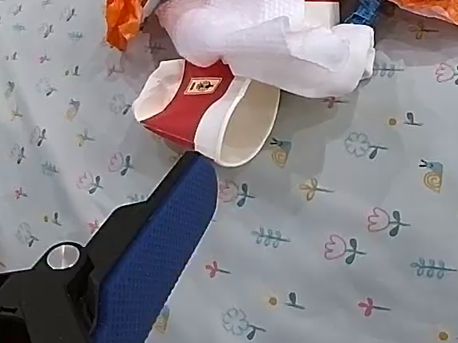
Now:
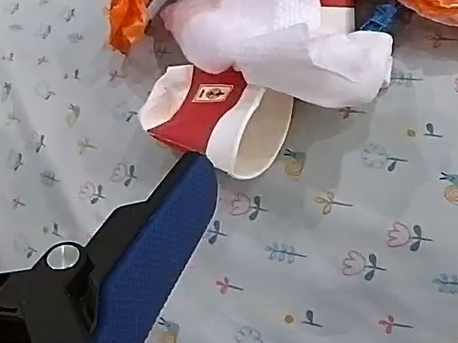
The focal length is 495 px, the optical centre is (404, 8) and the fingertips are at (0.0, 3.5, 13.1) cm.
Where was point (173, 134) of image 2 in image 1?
[165, 124]
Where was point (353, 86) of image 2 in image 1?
[332, 77]
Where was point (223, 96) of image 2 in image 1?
[212, 88]
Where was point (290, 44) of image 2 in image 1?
[272, 36]
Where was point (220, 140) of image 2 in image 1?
[207, 129]
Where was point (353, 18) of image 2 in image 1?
[337, 12]
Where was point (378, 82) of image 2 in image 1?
[358, 73]
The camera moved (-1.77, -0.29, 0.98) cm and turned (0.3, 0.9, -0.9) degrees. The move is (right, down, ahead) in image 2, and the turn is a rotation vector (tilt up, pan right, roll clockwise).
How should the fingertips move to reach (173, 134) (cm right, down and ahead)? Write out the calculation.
In image 1: (165, 124)
Lens distortion: too large to triangulate
Depth by eye ≈ 26.1 cm
Right of the camera ≈ -13.5 cm
Down from the camera ≈ 7.4 cm
Offset = (right, down, depth) − fingertips = (-13.5, 7.4, 26.1) − (0.0, 3.5, 13.1) = (-13.5, 3.9, 13.0) cm
Would the fingertips close on that exact spot? no
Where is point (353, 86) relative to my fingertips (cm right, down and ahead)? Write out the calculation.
In image 1: (332, 77)
Lens distortion: small
With the camera's turn undone = (332, 77) rotated by (-0.3, -0.9, 0.9) degrees = (323, 79)
Disparity in x = 323 − 353 = -30 px
Pixels from centre = 323 − 404 = -81 px
Depth = (focal length × move right − pixels from centre × move ahead) / disparity = (495 × (-1.77) − (-81) × 0.98) / (-30) = (-876.15 − (-79.38)) / (-30) = -796.77 / (-30) = 26.6 cm
Right of the camera = (x − centre x) × depth / focal length = (353 − 404) × 26.6 / 495 = -2.7 cm
Down from the camera = (y − centre y) × depth / focal length = (86 − 8) × 26.6 / 495 = 4.2 cm
Offset = (right, down, depth) − fingertips = (-2.7, 4.2, 26.6) − (0.0, 3.5, 13.1) = (-2.7, 0.7, 13.5) cm
Would the fingertips close on that exact spot? no
